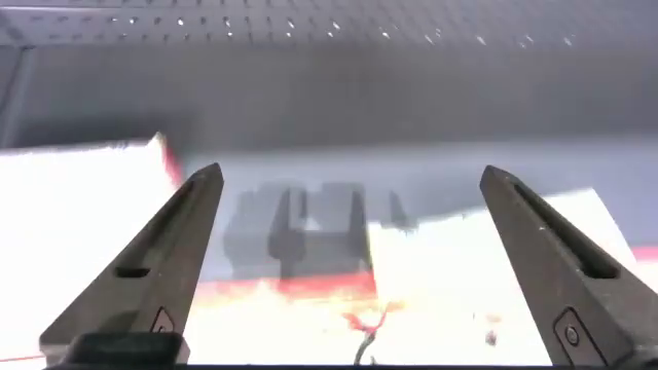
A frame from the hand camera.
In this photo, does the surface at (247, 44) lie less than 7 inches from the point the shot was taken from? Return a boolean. False
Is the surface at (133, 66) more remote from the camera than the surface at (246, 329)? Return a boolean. True
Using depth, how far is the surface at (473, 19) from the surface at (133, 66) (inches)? Around 17.1 inches.
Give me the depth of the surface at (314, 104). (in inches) The camera is 15.8 inches from the surface at (314, 104).
